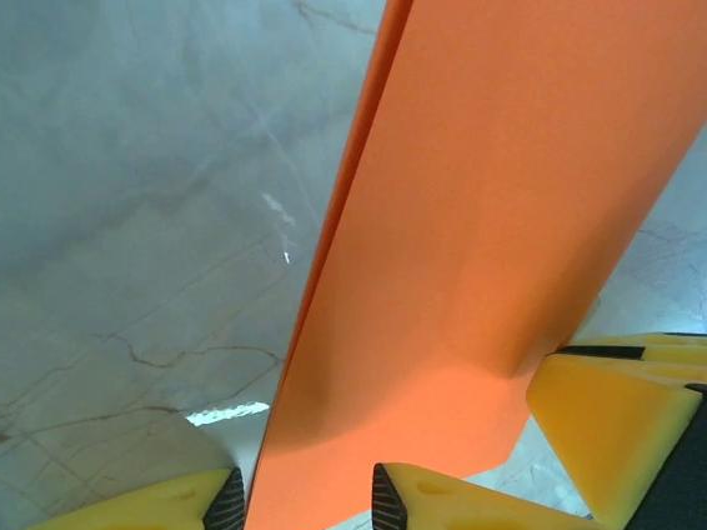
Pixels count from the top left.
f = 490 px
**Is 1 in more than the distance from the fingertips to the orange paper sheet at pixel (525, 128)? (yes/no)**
No.

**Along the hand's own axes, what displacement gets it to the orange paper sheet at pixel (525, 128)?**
Right: 1.5 in, up: 2.5 in and forward: 0.8 in.

